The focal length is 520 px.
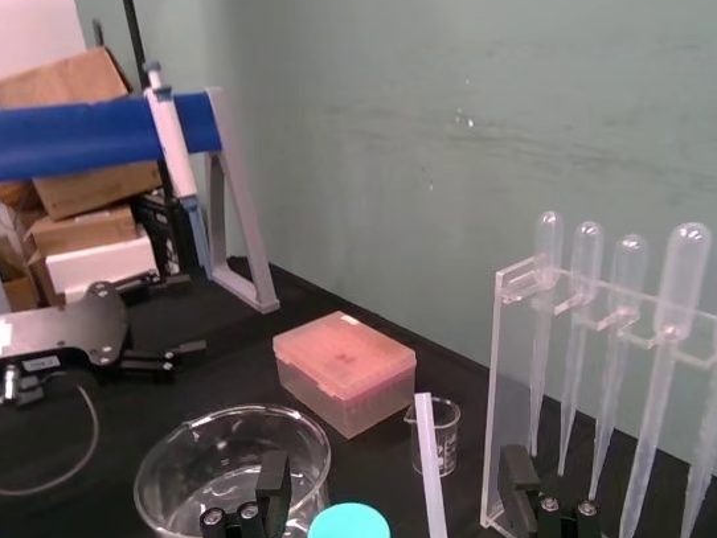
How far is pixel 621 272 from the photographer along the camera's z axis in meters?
0.233

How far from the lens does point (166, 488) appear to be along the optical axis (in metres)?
0.267

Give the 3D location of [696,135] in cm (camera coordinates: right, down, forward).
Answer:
(36.5, -14.4, 55.9)

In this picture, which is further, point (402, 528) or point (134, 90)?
point (134, 90)

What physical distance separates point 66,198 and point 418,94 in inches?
51.78

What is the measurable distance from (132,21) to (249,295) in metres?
0.643

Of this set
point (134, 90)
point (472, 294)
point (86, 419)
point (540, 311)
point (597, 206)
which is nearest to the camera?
point (540, 311)

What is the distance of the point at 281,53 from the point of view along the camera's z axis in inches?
44.23

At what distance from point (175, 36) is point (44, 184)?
0.615 m

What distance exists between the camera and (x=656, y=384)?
0.765 ft

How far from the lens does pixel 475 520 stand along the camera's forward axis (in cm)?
35.9

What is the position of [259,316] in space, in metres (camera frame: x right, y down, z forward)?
(-0.126, 0.061, 0.666)

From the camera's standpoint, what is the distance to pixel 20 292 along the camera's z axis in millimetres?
2112

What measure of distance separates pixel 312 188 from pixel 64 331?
0.848m

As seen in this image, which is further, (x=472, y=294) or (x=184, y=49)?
(x=184, y=49)

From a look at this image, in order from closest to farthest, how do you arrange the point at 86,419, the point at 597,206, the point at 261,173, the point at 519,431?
the point at 519,431 → the point at 86,419 → the point at 597,206 → the point at 261,173

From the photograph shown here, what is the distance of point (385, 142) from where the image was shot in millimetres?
949

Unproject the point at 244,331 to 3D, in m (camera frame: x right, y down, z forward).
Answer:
(-0.138, 0.076, 0.630)

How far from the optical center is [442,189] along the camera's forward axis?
87.4cm

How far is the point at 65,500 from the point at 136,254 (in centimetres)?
137.6

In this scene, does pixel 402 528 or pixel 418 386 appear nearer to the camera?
pixel 402 528

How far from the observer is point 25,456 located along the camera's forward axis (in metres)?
0.442

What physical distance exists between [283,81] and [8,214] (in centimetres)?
178.0
